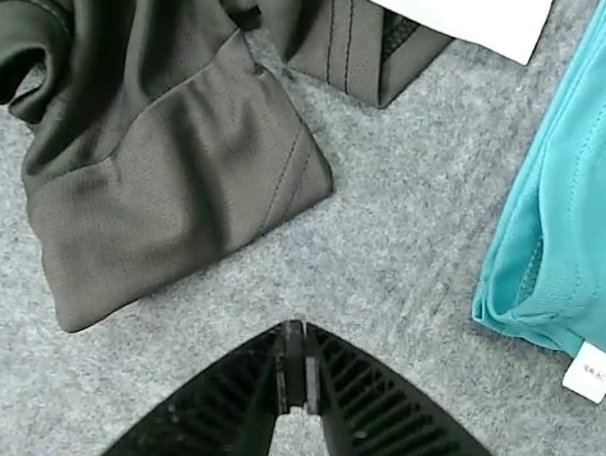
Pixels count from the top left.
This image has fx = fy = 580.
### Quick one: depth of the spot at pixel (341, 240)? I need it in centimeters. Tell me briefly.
Measured from the camera, the spot at pixel (341, 240) is 20.3 cm away.

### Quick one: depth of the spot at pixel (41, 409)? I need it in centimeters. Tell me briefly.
Measured from the camera, the spot at pixel (41, 409) is 22.3 cm away.

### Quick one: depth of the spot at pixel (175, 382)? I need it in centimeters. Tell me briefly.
Measured from the camera, the spot at pixel (175, 382) is 21.5 cm away.

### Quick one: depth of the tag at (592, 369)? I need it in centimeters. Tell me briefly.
Measured from the camera, the tag at (592, 369) is 18.2 cm away.

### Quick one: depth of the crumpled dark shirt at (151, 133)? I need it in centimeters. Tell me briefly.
Measured from the camera, the crumpled dark shirt at (151, 133) is 18.1 cm away.

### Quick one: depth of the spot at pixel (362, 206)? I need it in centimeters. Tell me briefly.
Measured from the camera, the spot at pixel (362, 206) is 20.1 cm away.

